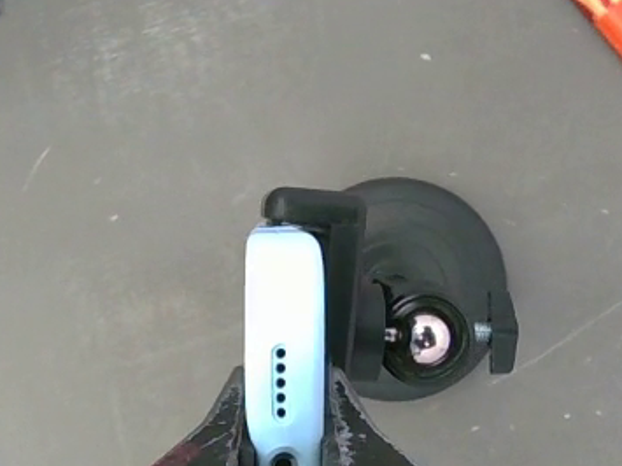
Question: How far away from the viewer does point <528, 275> sit?
Answer: ~356 mm

Question: Identify whichever of point <349, 312> and point <113, 102> lies farther from the camera.
Answer: point <113, 102>

Question: What's the distance from my viewpoint to point <586, 135>?
Answer: ~361 mm

